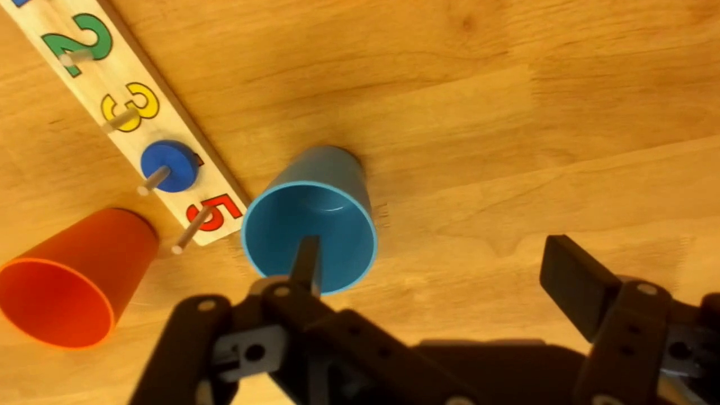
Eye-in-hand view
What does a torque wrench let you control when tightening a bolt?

It lets you control how much turning force is applied to the bolt.

Which has the lower depth value, the spot at [257, 366] or the blue disc at [172, 163]?

spot at [257, 366]

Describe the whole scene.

Two cups, one blue and one orange, sit on a wooden surface beside a pegged board with painted numbers. A blue disc is threaded on one of the pegs. The black fingers of a gripper reach in from the bottom of the view.

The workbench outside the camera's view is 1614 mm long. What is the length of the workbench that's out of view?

The workbench is 1614 mm long.

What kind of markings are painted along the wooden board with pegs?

Colourful outlined numbers

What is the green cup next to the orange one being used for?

There is no green cup here; the cup near the orange one is blue, and it looks empty.

